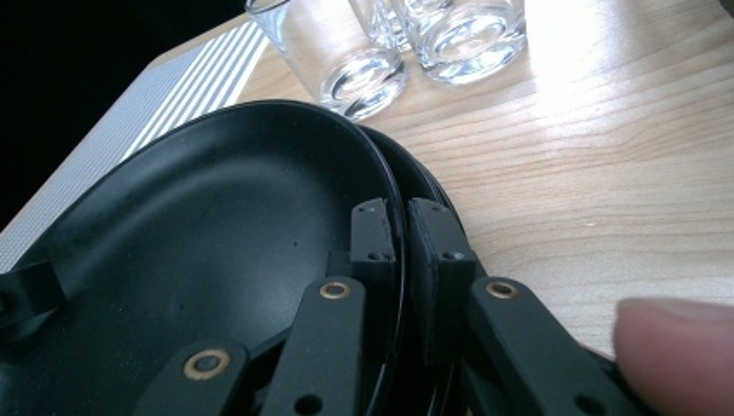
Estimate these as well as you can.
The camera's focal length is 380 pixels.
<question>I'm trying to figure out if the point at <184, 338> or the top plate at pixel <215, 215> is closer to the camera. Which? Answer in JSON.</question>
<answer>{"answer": "point at <184, 338>"}</answer>
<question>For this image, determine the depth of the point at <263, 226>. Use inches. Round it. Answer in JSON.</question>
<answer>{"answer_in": 7}</answer>
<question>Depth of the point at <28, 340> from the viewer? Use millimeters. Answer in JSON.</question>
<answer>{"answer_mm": 176}</answer>
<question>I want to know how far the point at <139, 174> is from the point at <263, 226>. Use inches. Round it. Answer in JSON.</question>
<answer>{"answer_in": 4}</answer>
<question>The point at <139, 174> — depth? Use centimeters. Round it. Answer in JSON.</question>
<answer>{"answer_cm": 22}</answer>
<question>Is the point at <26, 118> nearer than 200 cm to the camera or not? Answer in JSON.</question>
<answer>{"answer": true}</answer>
